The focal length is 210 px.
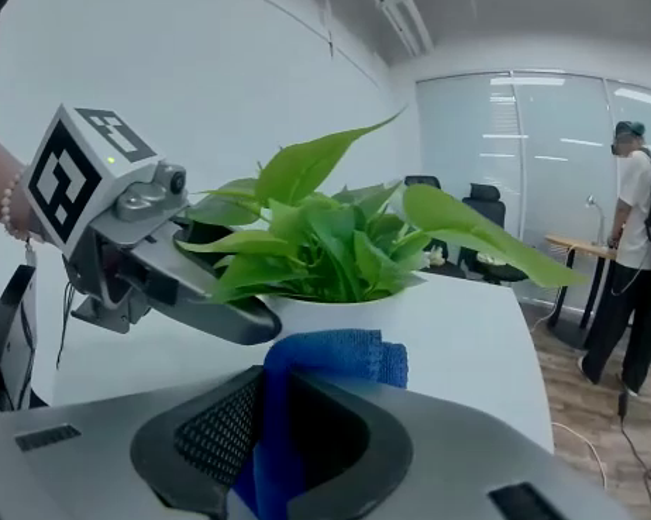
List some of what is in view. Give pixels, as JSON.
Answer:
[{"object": "blue cloth", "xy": [331, 358]}]

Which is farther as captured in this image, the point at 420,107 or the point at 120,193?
the point at 420,107

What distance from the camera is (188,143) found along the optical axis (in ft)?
2.000

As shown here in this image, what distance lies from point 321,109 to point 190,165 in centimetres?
94.8

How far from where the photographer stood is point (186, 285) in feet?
0.308

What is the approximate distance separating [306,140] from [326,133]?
216mm

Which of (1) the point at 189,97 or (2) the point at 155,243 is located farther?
(1) the point at 189,97

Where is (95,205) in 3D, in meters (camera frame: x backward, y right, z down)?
(-0.069, -0.116, -0.029)

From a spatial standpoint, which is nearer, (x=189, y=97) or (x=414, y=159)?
(x=189, y=97)

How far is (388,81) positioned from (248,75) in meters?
2.054

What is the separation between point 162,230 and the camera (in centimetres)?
11.0

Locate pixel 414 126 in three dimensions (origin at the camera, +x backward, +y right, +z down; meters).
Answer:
(-2.173, 1.055, -1.487)

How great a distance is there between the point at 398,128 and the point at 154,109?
8.140ft

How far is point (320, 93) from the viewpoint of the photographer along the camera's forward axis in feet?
3.822

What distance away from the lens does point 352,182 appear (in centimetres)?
156.6

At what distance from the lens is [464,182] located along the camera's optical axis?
82.83 inches

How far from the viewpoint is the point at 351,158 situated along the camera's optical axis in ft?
4.996

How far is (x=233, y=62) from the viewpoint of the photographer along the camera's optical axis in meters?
0.680
